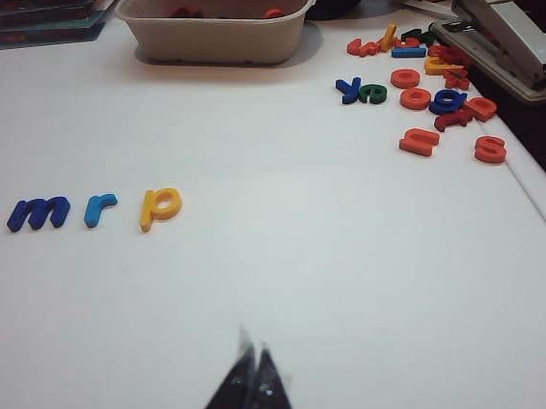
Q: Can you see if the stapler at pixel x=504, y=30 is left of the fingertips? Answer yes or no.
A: No
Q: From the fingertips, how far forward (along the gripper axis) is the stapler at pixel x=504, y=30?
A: 12.2in
